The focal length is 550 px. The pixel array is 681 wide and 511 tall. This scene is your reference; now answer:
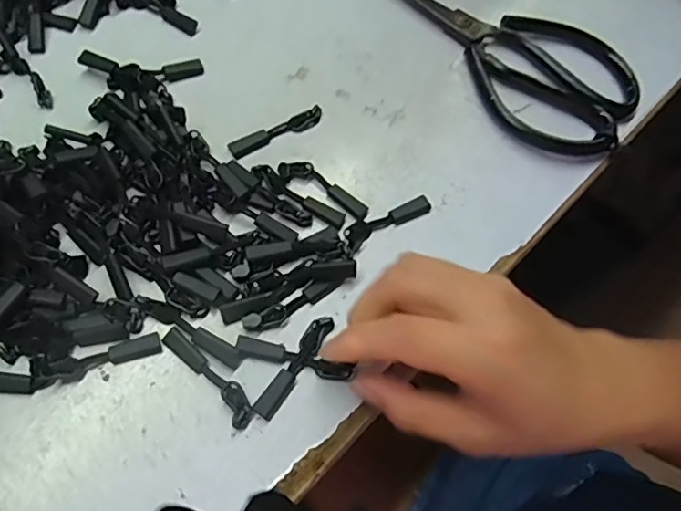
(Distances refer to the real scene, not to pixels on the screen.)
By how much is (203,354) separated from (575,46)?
0.31 meters

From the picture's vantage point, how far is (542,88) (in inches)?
13.74

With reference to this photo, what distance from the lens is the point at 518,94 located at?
351 millimetres

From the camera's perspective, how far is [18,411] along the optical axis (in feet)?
0.77

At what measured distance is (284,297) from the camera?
275 mm

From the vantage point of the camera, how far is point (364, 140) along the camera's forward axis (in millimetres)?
325

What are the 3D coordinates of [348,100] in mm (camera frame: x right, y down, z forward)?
(5, -94, 335)

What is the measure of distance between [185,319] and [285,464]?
83mm

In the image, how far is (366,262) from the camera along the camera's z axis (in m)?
0.29

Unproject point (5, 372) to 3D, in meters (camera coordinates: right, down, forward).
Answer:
(-0.152, 0.053, 0.240)

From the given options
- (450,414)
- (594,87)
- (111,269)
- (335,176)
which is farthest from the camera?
(594,87)

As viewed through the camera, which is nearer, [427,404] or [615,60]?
[427,404]

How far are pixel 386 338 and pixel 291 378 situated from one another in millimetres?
62

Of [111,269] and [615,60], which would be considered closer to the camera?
[111,269]

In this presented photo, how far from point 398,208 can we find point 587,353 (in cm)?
11.9

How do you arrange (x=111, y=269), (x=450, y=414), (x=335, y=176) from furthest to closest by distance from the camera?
(x=335, y=176) → (x=111, y=269) → (x=450, y=414)

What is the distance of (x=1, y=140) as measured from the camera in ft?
0.93

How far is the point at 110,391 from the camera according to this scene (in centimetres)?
24.7

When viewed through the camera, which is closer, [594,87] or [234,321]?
[234,321]

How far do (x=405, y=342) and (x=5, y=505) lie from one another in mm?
180

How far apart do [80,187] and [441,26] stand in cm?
24.5

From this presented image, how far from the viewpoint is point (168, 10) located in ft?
1.11

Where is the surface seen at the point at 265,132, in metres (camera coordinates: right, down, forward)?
(-0.043, -0.070, 0.313)
